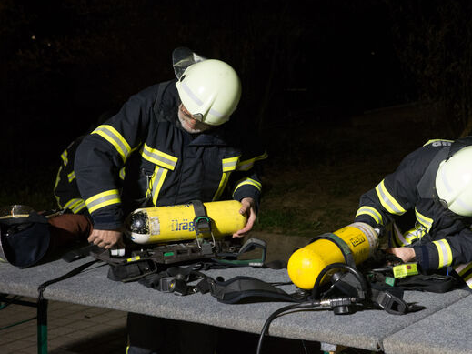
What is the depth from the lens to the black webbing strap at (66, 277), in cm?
299.4
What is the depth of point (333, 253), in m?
2.652
